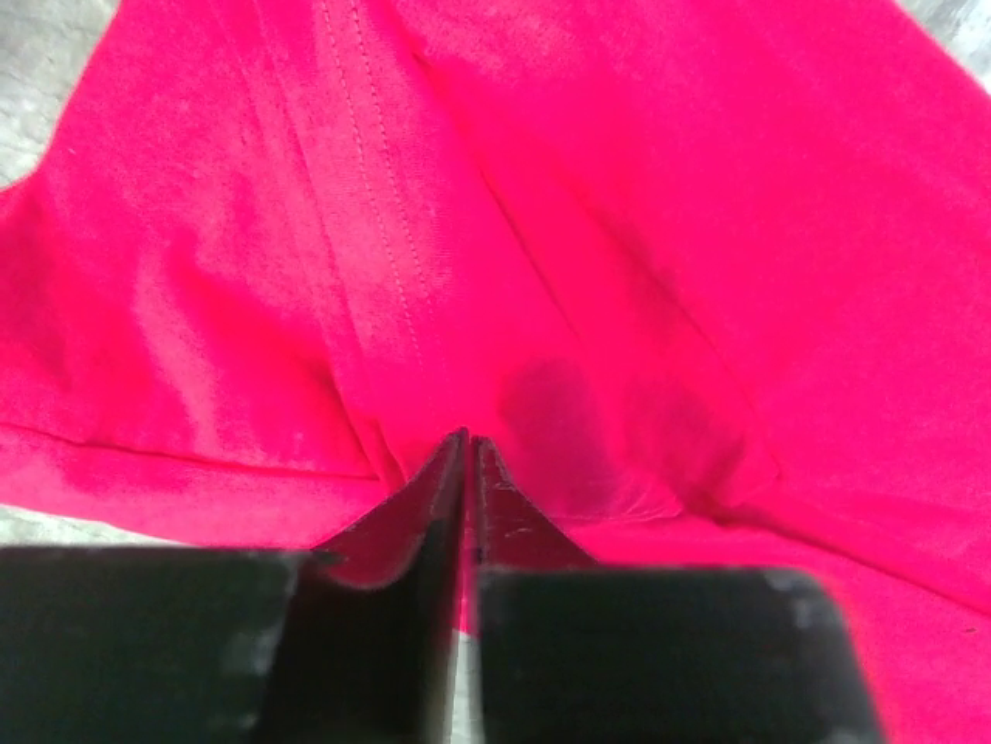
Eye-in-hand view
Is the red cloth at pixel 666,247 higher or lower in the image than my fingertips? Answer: higher
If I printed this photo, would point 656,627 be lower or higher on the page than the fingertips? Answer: lower
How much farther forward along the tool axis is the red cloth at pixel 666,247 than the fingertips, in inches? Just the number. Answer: 2.3
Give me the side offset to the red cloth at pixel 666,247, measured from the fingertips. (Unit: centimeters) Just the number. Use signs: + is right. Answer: 5.5
